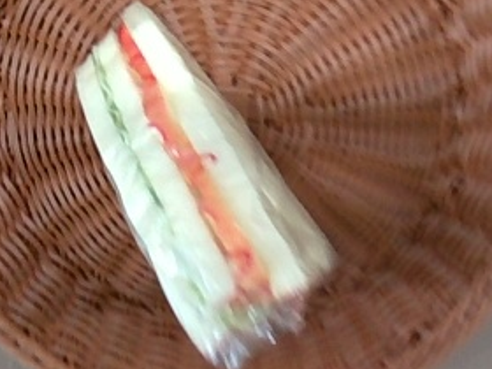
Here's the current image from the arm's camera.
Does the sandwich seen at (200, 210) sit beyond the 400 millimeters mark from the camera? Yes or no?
No
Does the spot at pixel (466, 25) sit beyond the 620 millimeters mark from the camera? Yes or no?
No
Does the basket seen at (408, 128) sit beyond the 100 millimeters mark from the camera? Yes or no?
Yes
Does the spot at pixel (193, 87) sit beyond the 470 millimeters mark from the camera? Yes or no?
No
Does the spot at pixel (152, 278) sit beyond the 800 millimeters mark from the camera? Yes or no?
No
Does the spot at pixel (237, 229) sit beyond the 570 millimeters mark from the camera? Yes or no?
No
